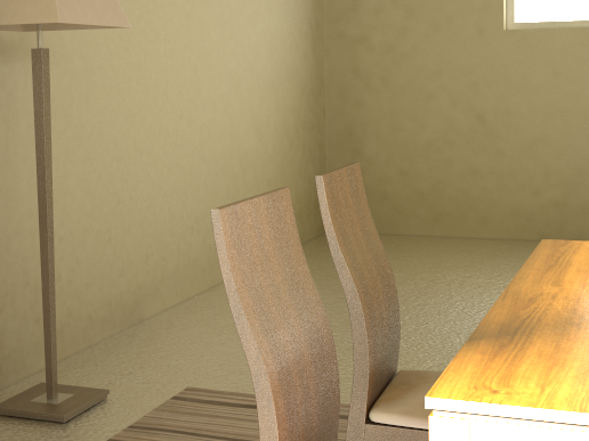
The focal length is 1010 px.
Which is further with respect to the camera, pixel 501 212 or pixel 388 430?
pixel 501 212

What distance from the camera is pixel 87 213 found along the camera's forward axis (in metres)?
4.65

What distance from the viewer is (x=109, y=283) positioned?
486cm

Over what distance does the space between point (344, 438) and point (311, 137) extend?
4.21 m

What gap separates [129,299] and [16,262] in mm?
977

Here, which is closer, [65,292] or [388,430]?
[388,430]

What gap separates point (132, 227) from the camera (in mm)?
5053

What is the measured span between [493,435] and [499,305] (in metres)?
0.59

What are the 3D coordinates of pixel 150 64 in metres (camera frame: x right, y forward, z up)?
(-0.74, 5.14, 0.80)

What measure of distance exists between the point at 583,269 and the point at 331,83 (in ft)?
18.2

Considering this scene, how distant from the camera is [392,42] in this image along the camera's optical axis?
7.54 m

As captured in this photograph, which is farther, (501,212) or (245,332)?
(501,212)

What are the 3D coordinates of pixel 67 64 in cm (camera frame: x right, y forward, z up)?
(-100, 444, 69)

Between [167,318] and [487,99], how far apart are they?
10.7ft

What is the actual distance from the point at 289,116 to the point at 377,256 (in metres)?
4.55

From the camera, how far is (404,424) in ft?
7.72

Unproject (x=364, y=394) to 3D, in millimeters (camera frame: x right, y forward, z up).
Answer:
(162, 2377, -401)

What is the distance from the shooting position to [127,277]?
502cm

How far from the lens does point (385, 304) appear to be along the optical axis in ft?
8.36

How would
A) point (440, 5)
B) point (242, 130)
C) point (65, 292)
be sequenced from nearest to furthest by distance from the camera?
point (65, 292), point (242, 130), point (440, 5)

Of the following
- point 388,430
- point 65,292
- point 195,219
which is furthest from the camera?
point 195,219

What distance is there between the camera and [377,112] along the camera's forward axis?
7.66m

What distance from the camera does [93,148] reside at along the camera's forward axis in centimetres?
467
